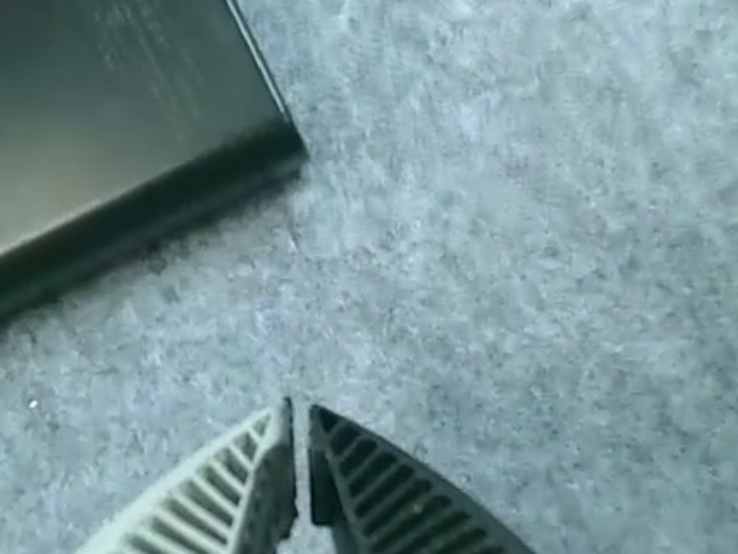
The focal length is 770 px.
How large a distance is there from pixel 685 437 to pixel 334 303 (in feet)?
0.267

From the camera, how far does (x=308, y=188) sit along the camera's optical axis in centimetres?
17.0

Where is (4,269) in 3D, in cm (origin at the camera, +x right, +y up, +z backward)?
(-6.9, 0.1, -14.9)

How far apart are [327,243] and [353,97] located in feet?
0.105

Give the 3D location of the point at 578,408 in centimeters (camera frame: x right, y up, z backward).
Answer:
(4.6, -2.9, -16.6)

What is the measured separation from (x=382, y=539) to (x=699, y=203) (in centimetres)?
11.0

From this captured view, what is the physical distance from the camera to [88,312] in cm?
17.1

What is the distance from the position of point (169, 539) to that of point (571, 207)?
0.360ft

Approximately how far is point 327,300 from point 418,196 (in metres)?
0.030

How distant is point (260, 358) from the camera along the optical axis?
0.169 meters

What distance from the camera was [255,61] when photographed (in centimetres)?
14.6

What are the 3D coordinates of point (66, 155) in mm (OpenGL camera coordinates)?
(-56, 22, -147)

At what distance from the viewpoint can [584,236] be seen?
16.7 centimetres

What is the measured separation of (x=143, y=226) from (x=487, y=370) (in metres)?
0.077

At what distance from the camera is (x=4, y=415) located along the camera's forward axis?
0.559ft

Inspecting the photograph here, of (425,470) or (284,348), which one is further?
(284,348)

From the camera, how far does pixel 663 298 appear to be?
0.167m

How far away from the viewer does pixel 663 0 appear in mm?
168

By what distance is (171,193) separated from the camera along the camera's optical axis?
0.149 m

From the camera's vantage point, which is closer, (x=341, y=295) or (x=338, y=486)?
(x=338, y=486)
